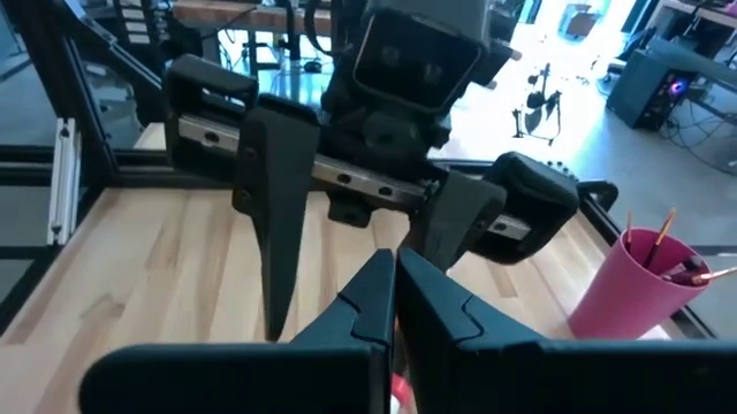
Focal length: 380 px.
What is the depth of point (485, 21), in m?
0.139
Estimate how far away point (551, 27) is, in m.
4.271
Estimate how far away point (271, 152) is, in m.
0.137
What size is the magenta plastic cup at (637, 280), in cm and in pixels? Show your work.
True size ≈ 14.3 cm
Opposite edges: (569, 328), (687, 246)
Size in pixels = √((687 − 569)² + (328 − 246)²) = 144 px
